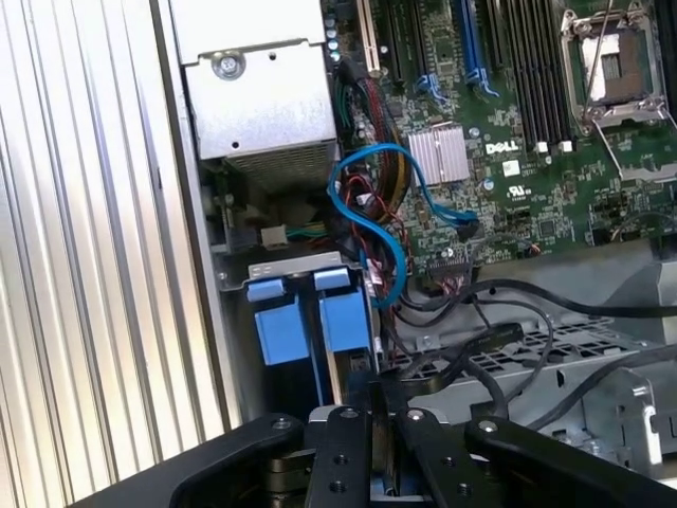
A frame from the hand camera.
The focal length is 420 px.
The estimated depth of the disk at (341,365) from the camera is 8.1 in.
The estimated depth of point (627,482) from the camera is 3.2 in.
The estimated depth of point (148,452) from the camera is 13.5 in.
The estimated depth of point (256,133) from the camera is 7.4 in.
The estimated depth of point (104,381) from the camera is 13.4 in.
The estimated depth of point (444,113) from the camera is 13.2 in.
